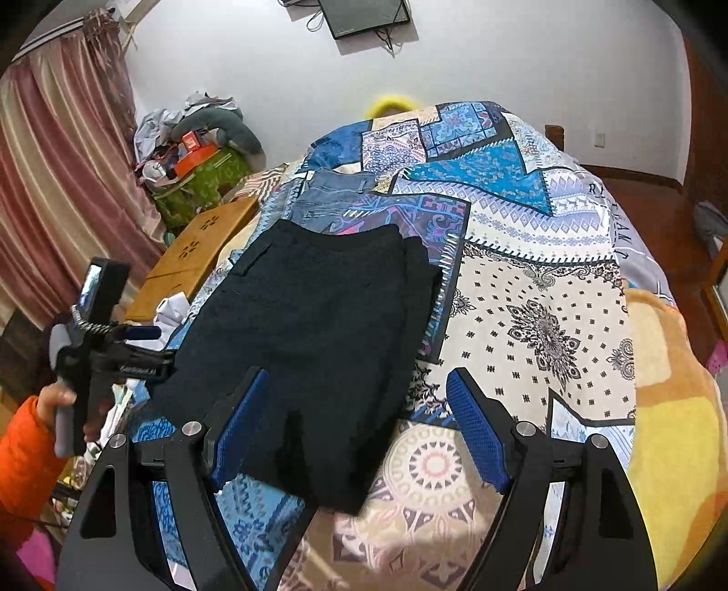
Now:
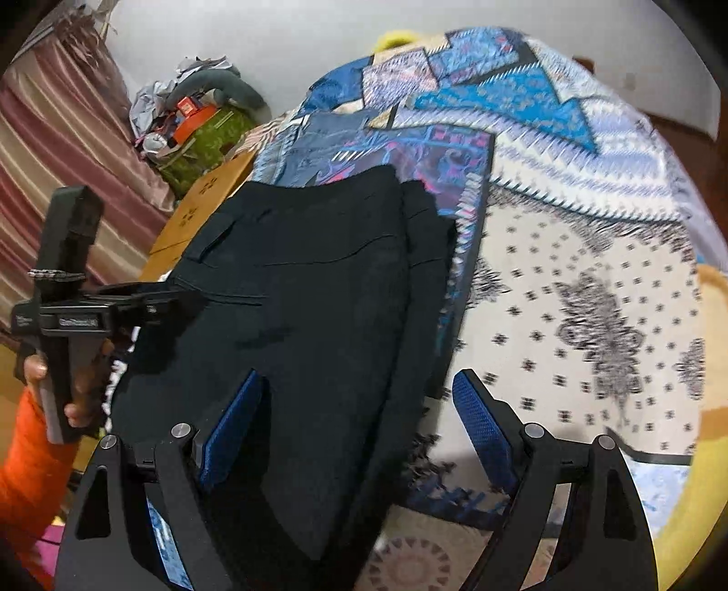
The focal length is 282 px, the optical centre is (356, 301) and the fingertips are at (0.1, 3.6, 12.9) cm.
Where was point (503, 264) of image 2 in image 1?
[472, 293]
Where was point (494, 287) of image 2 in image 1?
[466, 306]
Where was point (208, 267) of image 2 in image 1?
[250, 281]
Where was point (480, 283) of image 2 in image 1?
[457, 303]
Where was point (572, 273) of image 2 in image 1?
[522, 300]
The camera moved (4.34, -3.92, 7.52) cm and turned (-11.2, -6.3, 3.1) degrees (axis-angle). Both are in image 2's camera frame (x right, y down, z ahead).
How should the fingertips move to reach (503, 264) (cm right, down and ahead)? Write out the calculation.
In image 1: (472, 293)
Lens distortion: large, but it has little effect on this depth
Corrected for the turn = (472, 293) rotated by (11.2, 6.3, -3.1) degrees = (512, 227)
Parallax in y = 227 - 264 = -37 px
Pixels from centre = 227 - 301 = -74 px
Depth = (focal length · move down - pixels from centre · move ahead) / parallax = (282 · (-3.92) - (-74) · 7.52) / (-37) = (-1105.44 - (-556.48)) / (-37) = -548.96 / (-37) = 14.8 cm
Right of the camera ≈ 8.7 cm
Down from the camera ≈ -2.2 cm
From the fingertips = (right, down, depth) - fingertips = (8.7, -2.2, 14.8) - (0.1, 3.6, 12.9) = (8.6, -5.8, 1.9) cm
Between the fingers? no
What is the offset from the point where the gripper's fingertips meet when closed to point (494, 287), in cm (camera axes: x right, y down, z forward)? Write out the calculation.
In image 1: (466, 306)
Lens distortion: small
Corrected for the turn = (466, 306) rotated by (11.2, 6.3, -3.1) degrees = (505, 242)
Parallax in y = 242 - 287 = -45 px
Pixels from centre = 242 - 301 = -59 px
Depth = (focal length · move down - pixels from centre · move ahead) / parallax = (282 · (-3.92) - (-59) · 7.52) / (-45) = (-1105.44 - (-443.68)) / (-45) = -661.76 / (-45) = 14.7 cm
Right of the camera ≈ 7.8 cm
Down from the camera ≈ -0.8 cm
From the fingertips = (right, down, depth) - fingertips = (7.8, -0.8, 14.7) - (0.1, 3.6, 12.9) = (7.7, -4.4, 1.8) cm
Between the fingers? no
